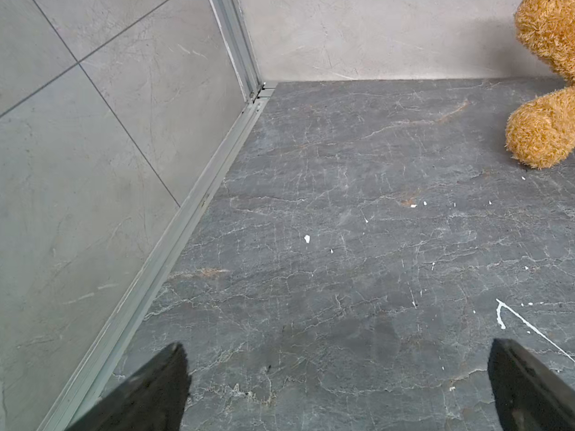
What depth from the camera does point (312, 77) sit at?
0.596 m

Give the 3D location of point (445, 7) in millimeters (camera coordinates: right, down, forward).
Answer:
(246, -305, 426)

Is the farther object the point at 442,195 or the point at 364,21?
the point at 364,21

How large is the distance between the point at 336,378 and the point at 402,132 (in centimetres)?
31.2

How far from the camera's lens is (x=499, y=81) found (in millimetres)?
431

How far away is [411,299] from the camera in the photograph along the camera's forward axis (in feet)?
0.916

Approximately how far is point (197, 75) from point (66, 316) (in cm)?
34.8

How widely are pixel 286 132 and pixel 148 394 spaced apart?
43.2cm

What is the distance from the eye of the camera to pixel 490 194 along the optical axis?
1.044 feet

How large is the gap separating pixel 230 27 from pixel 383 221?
1.431ft

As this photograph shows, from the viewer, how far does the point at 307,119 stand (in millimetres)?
496

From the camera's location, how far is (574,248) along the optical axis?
10.16 inches

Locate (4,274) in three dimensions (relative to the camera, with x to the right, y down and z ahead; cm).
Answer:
(-24.0, 4.6, 32.2)

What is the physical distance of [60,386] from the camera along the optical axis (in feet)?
1.248

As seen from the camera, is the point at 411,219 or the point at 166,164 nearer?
the point at 411,219

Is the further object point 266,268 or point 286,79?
point 286,79

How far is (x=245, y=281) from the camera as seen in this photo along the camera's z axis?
1.129 feet

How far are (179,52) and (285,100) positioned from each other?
17.4cm

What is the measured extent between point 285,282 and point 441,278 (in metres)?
0.156

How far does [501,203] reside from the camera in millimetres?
308

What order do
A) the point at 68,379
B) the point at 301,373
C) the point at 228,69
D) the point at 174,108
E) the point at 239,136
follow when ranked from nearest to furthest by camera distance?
1. the point at 301,373
2. the point at 68,379
3. the point at 174,108
4. the point at 239,136
5. the point at 228,69

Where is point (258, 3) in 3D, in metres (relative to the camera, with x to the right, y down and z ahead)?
(-0.048, -0.350, 0.537)

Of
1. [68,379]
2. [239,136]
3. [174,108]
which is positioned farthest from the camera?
[239,136]
